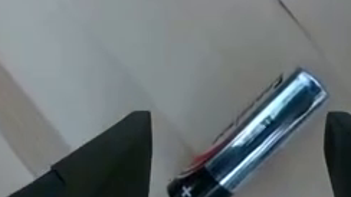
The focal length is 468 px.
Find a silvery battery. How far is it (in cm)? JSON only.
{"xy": [250, 147], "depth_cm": 11.5}
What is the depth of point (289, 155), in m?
0.12
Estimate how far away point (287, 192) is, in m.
0.12
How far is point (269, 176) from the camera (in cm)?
12.4
